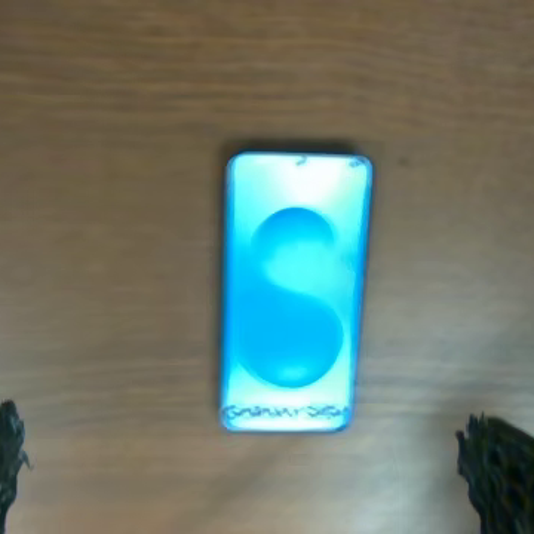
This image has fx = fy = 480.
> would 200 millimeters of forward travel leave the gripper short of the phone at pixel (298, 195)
No.
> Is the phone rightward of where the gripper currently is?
Yes.
